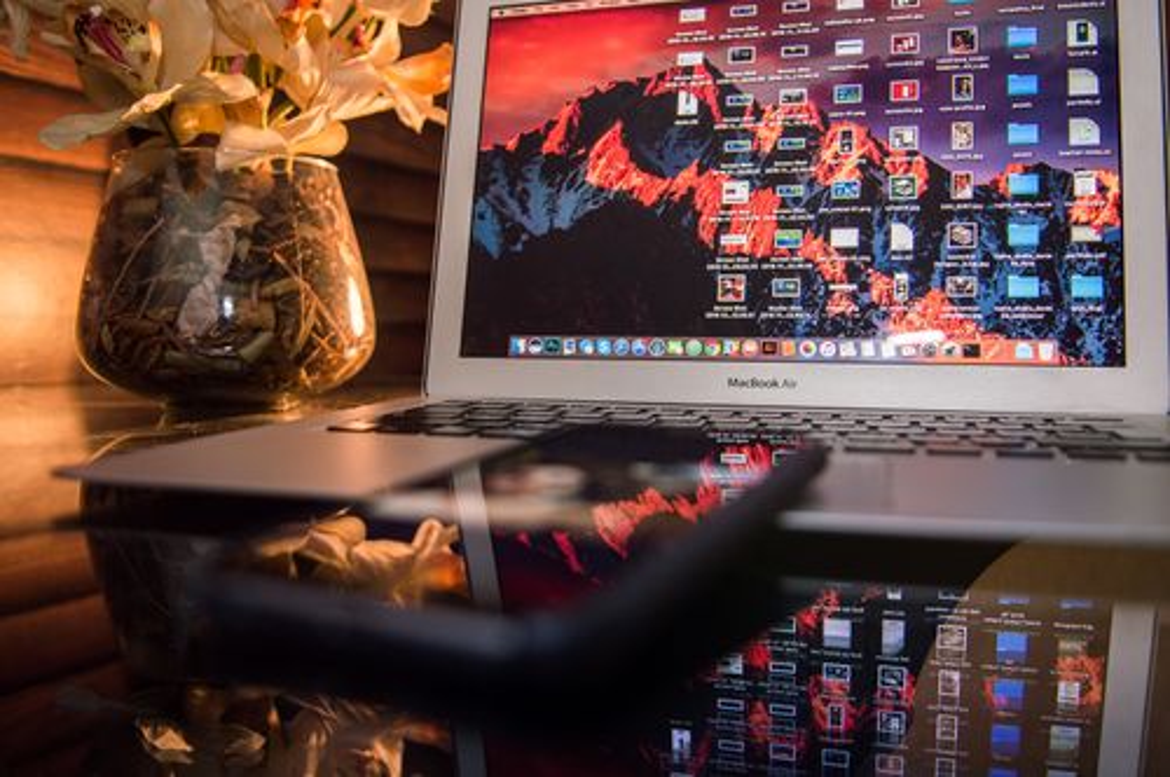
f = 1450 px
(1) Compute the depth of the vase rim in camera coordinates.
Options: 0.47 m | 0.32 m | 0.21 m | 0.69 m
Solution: 0.69 m
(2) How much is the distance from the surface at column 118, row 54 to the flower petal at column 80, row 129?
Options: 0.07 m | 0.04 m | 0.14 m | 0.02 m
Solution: 0.04 m
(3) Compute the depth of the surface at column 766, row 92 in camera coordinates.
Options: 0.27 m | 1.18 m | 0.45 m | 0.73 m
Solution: 0.73 m
